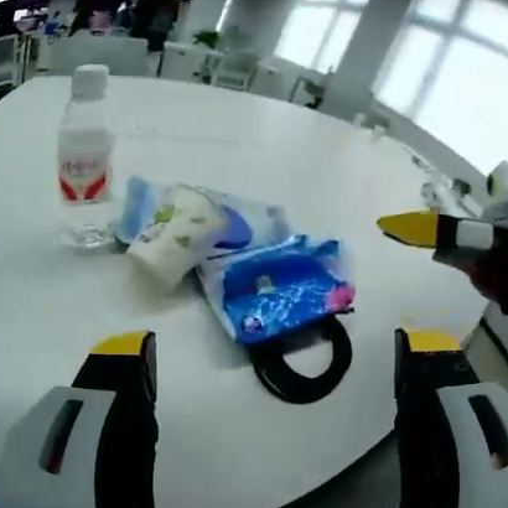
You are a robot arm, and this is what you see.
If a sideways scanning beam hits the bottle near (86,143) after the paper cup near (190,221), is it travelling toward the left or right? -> left
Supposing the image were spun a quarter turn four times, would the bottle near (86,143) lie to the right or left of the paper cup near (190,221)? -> left
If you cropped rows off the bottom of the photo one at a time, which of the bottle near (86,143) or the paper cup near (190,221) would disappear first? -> the paper cup
